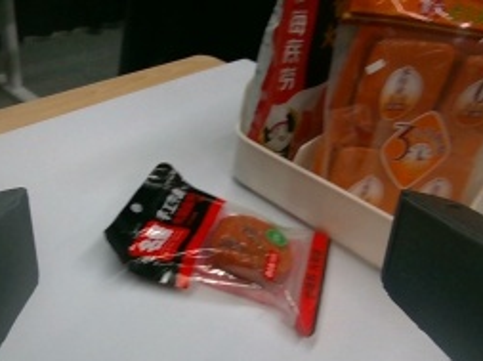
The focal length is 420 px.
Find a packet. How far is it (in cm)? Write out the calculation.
Position in the image: (186, 239)
Endpoints: (124, 207), (319, 293)
Size in the image = √((319 - 124)² + (293 - 207)²) = 213 px
True size ≈ 15.3 cm
Distance from the camera = focal length · true size / size in the image = 420 · 15.3 / 213 = 30.2 cm
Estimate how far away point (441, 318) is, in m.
0.080
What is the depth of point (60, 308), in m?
0.255
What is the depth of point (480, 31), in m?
0.276
